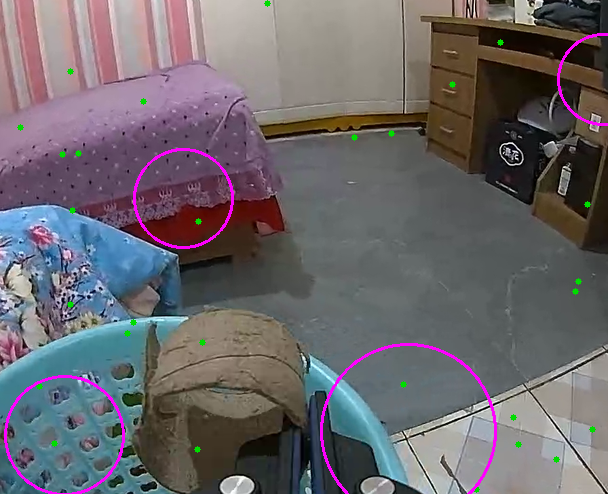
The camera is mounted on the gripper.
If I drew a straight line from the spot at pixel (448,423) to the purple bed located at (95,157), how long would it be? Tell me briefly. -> Straight line: 992 mm.
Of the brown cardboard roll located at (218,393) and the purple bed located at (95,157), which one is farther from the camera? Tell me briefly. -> Looks like the purple bed.
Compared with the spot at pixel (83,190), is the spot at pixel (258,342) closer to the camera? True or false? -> true
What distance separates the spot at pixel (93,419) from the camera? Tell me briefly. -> It's roughly 238 mm from the lens.
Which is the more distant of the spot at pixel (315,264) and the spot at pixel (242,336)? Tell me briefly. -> The spot at pixel (315,264), by depth.
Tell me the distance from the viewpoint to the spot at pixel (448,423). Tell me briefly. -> It's about 722 mm away.
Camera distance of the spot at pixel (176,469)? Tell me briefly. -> I'd estimate 102 mm.
